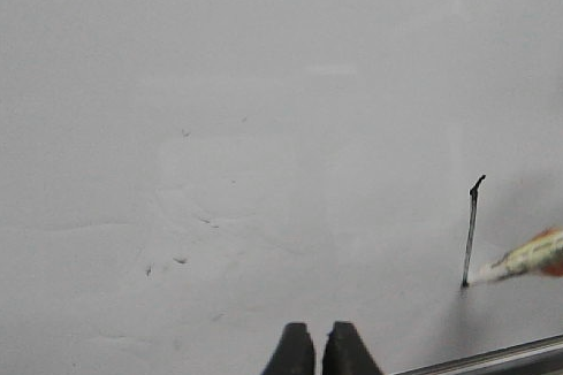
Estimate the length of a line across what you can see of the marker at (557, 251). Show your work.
True size ≈ 1.9 cm
Opposite edges: (551, 233), (562, 262)
Size in pixels = sqrt((562 - 551)^2 + (262 - 233)^2) = 31 px
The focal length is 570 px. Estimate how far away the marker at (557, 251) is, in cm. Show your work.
Depth = focal length * true size / size in pixels = 570 * 1.9 / 31 = 34.9 cm
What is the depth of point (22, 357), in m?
0.300
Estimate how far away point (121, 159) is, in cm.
28.1
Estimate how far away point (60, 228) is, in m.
0.282
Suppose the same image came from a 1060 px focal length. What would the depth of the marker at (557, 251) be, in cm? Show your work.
Depth = focal length * true size / size in pixels = 1060 * 1.9 / 31 = 65.0 cm
